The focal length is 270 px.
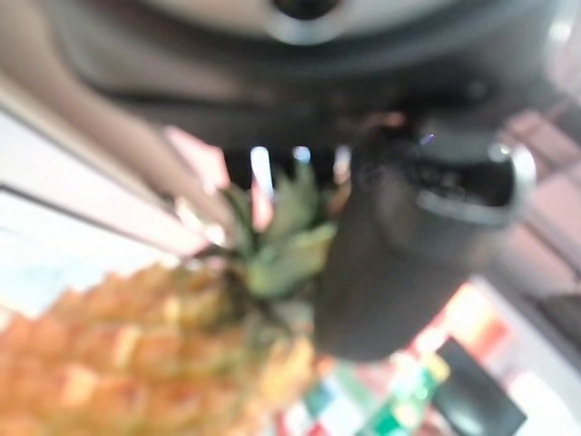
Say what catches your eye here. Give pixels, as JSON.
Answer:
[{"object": "green leaves", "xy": [280, 245]}]

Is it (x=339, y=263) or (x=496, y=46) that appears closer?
(x=496, y=46)

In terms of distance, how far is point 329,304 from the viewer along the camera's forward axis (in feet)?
0.253

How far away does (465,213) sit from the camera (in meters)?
0.044

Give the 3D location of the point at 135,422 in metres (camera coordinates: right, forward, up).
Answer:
(-0.062, 0.101, -0.071)

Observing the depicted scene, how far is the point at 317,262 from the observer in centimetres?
8.8

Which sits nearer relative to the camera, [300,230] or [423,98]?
[423,98]

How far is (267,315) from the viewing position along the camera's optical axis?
0.105 metres

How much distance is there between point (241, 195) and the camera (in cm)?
9.5

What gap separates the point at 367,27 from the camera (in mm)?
39

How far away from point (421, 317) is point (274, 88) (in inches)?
2.34

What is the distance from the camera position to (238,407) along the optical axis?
141mm

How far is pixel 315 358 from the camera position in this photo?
100 millimetres

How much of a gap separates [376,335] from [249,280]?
0.068m

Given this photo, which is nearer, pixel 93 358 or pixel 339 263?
pixel 339 263

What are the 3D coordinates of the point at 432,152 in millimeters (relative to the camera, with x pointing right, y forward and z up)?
(24, 52, 14)

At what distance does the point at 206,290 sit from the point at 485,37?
5.98 inches

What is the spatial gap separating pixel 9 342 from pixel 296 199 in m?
0.162
